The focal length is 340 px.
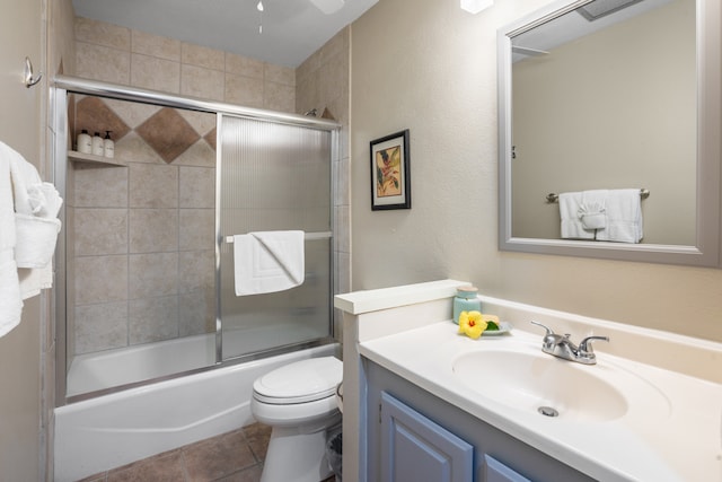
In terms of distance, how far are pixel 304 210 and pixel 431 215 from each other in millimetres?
898

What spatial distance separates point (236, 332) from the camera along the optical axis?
1986 millimetres

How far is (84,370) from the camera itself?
2043mm

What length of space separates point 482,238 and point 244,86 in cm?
227

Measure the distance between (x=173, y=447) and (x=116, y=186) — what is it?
1.67 m

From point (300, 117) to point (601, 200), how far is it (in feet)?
5.51

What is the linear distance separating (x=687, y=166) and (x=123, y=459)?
251 centimetres

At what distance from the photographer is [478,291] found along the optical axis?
1391 mm

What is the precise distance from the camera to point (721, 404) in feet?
2.38

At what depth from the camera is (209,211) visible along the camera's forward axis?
8.54ft

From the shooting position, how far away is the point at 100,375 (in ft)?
6.91

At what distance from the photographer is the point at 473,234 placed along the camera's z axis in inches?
55.6

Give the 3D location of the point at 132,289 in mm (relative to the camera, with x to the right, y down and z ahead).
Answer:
(-1588, 337, 2334)

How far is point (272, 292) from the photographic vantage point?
206cm

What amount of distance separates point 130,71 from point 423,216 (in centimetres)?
220

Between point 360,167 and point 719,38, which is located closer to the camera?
point 719,38

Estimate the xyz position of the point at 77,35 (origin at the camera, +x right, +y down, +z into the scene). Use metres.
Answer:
(-1.78, -1.29, 2.10)

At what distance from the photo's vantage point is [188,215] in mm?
2527

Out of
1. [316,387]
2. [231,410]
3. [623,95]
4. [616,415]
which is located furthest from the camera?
[231,410]

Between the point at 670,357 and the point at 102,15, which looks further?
the point at 102,15

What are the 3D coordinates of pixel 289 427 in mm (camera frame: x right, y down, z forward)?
(-312, 810, 1461)

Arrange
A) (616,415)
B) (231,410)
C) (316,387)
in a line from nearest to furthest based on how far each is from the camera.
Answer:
1. (616,415)
2. (316,387)
3. (231,410)

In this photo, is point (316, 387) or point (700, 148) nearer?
point (700, 148)
